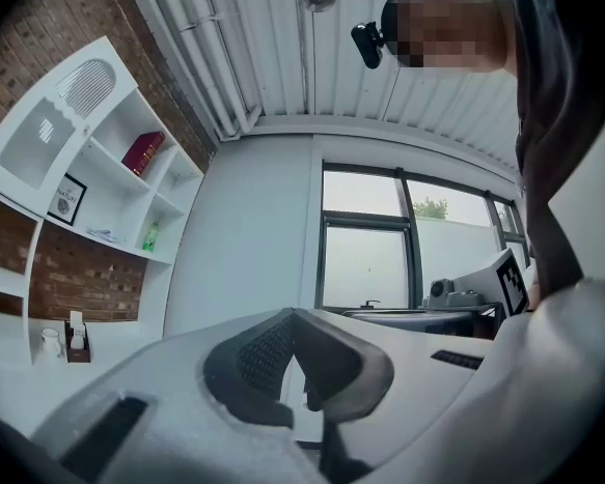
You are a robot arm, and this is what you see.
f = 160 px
| the spot at pixel [291, 164] vs the spot at pixel [205, 280] farther | The spot at pixel [291, 164] |
| camera depth of the spot at pixel [147, 256] | 0.6 m |
| closer to viewer the spot at pixel [372, 300] vs the spot at pixel [313, 267] | The spot at pixel [313, 267] |
| straight-line distance the spot at pixel [335, 111] to the spot at pixel [313, 267] | 1.6 m |
| the spot at pixel [386, 119] depth from viewpoint | 1.3 m |
| depth at the spot at pixel [335, 111] | 1.3 m |
| the spot at pixel [386, 119] to the spot at pixel [147, 256] dist | 2.3 m |
| the spot at pixel [205, 280] to the spot at pixel [291, 164] straight line | 1.2 m |
